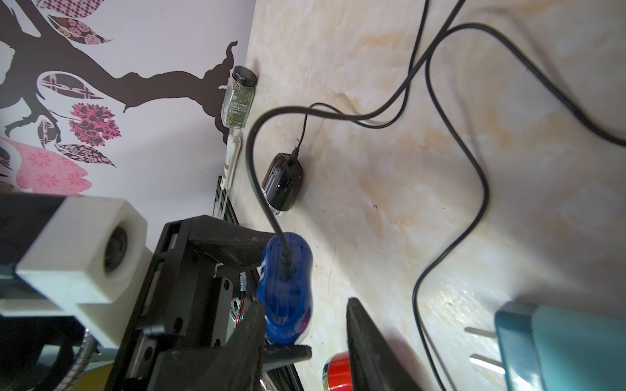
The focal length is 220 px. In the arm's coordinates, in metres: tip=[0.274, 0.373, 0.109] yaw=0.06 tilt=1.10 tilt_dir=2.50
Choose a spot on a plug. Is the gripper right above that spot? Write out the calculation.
Plug: pixel (286, 264)
Where the gripper would land: (425, 281)
Gap right in the image: about -0.023 m
Gap up in the image: about 0.015 m
Image right, in the arm's axes = (cos(yaw), sin(yaw)) = (cos(0.06), sin(0.06)) = (0.998, 0.060)
Image up, in the arm's axes = (-sin(yaw), cos(yaw)) = (-0.060, 0.998)
Move = gap right * image right + gap up * image up = -0.023 * (0.998, 0.060) + 0.015 * (-0.060, 0.998) = (-0.024, 0.014) m
New position = tip + move = (0.274, 0.373) + (-0.024, 0.014) = (0.250, 0.387) m
Distance to move = sqrt((-0.024)^2 + 0.014^2) = 0.028 m
Lined up (within 0.02 m)? 0.028 >= 0.02, so no
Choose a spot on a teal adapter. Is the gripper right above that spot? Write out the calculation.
Teal adapter: pixel (559, 344)
Where the gripper would land: (425, 281)
Gap right in the image: about 0.062 m
Gap up in the image: about -0.006 m
Image right, in the arm's axes = (cos(yaw), sin(yaw)) = (cos(0.06), sin(0.06)) = (0.998, 0.060)
Image up, in the arm's axes = (-sin(yaw), cos(yaw)) = (-0.060, 0.998)
Move = gap right * image right + gap up * image up = 0.062 * (0.998, 0.060) + (-0.006) * (-0.060, 0.998) = (0.062, -0.002) m
New position = tip + move = (0.274, 0.373) + (0.062, -0.002) = (0.336, 0.371) m
Distance to move = sqrt(0.062^2 + (-0.002)^2) = 0.062 m
Lined up (within 0.02 m)? 0.062 >= 0.02, so no
